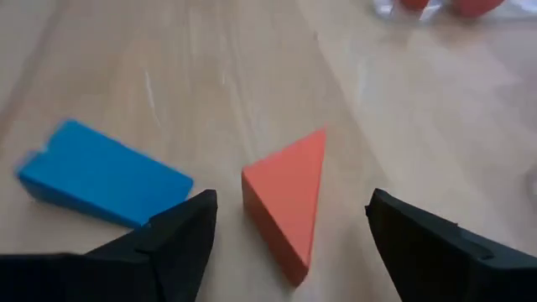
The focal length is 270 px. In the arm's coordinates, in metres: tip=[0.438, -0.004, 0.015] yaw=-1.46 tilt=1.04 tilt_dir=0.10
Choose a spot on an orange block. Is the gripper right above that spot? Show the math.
Orange block: pixel (282, 177)
Going straight down, the gripper lands at: (296, 198)
Gap right in the image ~ -0.007 m
Gap up in the image ~ 0.003 m
Image right, in the arm's axes = (cos(yaw), sin(yaw)) = (cos(-1.46), sin(-1.46)) = (0.111, -0.994)
Image up, in the arm's axes = (-sin(yaw), cos(yaw)) = (0.994, 0.111)
Move = gap right * image right + gap up * image up = -0.007 * (0.111, -0.994) + 0.003 * (0.994, 0.111) = (0.002, 0.007) m
Goal = tip + move = (0.438, -0.004) + (0.002, 0.007) = (0.440, 0.003) m
Distance to move = sqrt(0.002**2 + 0.007**2) = 0.007 m
Lined up (within 0.02 m)? 0.007 < 0.02, so yes
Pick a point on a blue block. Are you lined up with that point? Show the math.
Blue block: pixel (88, 175)
Going straight down, the gripper lands at: (296, 198)
Gap right in the image ~ -0.081 m
Gap up in the image ~ 0.005 m
Image right, in the arm's axes = (cos(yaw), sin(yaw)) = (cos(-1.46), sin(-1.46)) = (0.111, -0.994)
Image up, in the arm's axes = (-sin(yaw), cos(yaw)) = (0.994, 0.111)
Move = gap right * image right + gap up * image up = -0.081 * (0.111, -0.994) + 0.005 * (0.994, 0.111) = (-0.004, 0.081) m
Goal = tip + move = (0.438, -0.004) + (-0.004, 0.081) = (0.434, 0.077) m
Distance to move = sqrt((-0.004)**2 + 0.081**2) = 0.081 m
Lined up (within 0.02 m)? 0.081 >= 0.02, so no
